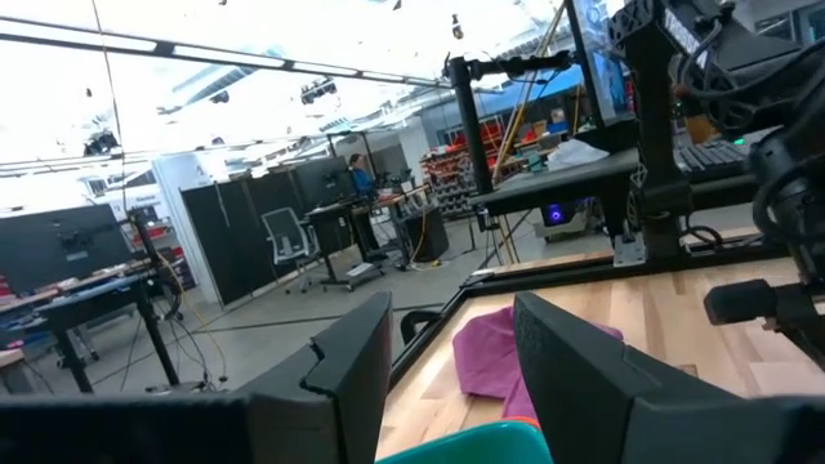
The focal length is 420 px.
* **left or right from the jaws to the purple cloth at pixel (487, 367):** right
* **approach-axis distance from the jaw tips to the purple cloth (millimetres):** 339
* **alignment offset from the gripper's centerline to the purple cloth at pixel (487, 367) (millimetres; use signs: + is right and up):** 78, -279
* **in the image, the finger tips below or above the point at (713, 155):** below
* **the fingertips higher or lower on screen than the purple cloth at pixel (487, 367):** higher
